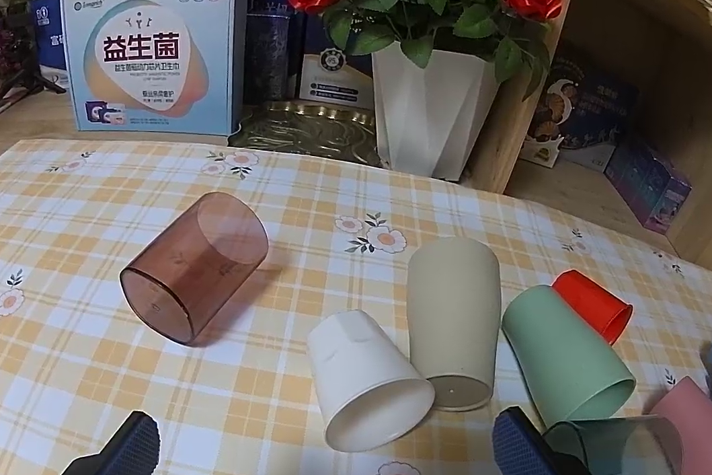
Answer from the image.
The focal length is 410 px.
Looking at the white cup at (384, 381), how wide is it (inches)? About 2.2 inches across.
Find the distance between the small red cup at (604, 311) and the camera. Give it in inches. 10.9 inches.
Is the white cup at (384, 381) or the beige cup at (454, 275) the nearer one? The closer one is the white cup.
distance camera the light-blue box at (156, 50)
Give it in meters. The light-blue box at (156, 50) sits about 0.468 meters away.
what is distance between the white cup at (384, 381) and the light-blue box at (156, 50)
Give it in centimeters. Roughly 53.1 centimeters.
